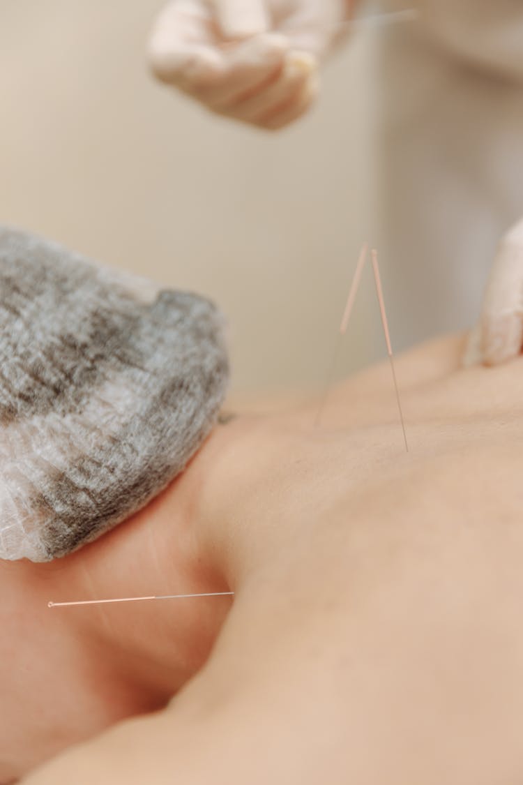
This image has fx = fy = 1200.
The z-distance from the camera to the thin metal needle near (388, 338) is 28.0 centimetres.
